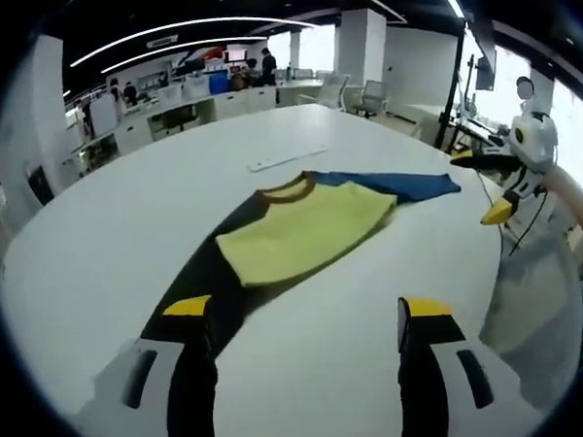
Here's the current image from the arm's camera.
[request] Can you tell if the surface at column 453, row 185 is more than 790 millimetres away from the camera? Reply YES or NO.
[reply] NO
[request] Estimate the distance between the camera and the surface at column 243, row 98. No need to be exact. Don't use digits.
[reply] two thousand forty-five millimetres
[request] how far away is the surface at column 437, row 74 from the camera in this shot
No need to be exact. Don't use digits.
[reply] two thousand seven hundred ninety-seven millimetres
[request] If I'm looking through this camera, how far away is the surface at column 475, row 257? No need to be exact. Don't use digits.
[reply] two hundred seventy-two millimetres
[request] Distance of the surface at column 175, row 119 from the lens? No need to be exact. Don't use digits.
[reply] two thousand four hundred seventy millimetres
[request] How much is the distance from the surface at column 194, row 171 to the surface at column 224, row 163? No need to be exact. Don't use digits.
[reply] eighty-nine millimetres
